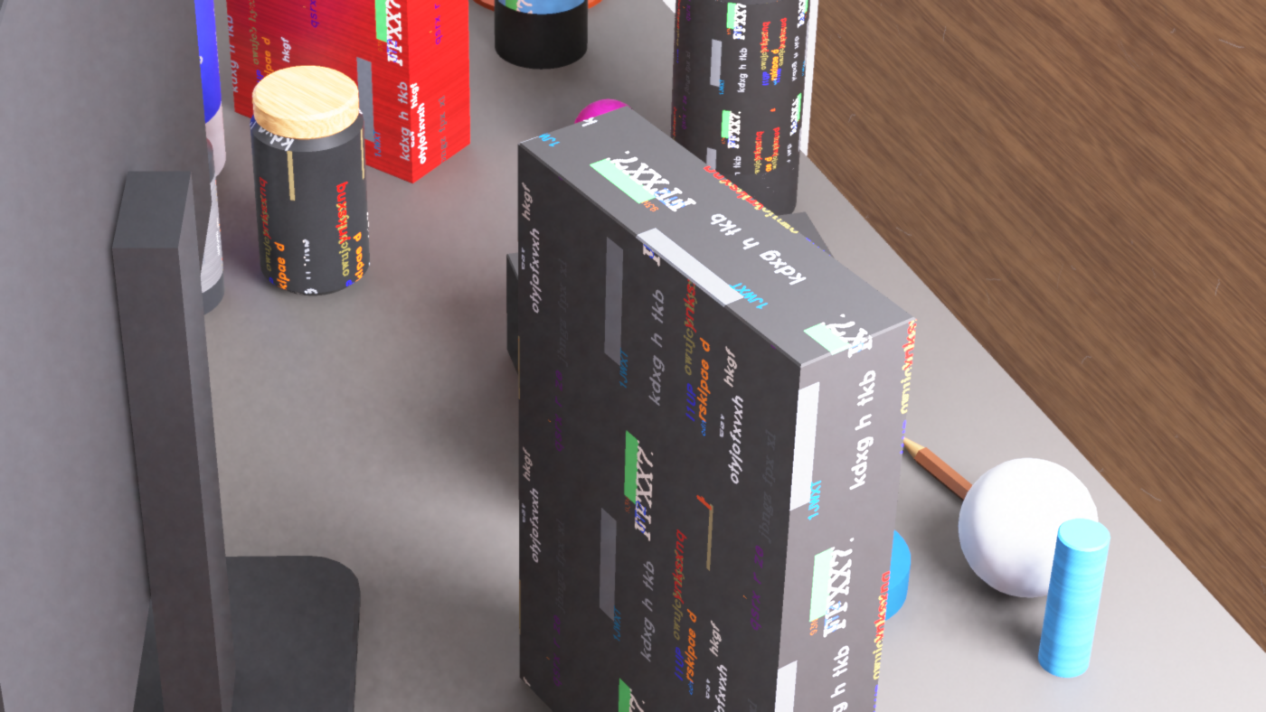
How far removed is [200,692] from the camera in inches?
45.02

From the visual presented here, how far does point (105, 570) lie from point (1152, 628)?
525 mm

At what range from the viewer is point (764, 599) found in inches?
39.86

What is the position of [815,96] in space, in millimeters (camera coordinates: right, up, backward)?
(144, 205, -2081)

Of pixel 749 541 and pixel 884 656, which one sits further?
pixel 884 656

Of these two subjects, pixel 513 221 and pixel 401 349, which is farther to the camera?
pixel 513 221

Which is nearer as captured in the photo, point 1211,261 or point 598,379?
point 598,379

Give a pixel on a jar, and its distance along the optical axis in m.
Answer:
[310,180], 1.420 m

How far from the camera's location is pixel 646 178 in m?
1.034

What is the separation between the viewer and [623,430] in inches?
41.77

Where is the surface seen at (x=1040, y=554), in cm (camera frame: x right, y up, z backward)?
(19.1, -9.3, -123.8)

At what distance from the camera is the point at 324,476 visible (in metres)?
1.342

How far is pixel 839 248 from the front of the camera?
1.522 meters

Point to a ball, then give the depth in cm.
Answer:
(1019, 523), 123.8 cm

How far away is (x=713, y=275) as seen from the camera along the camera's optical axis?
38.62 inches

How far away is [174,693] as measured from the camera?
1.143 metres

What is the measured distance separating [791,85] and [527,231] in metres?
0.449

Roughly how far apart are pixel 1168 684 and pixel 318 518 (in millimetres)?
421

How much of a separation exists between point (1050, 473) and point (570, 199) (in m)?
0.333
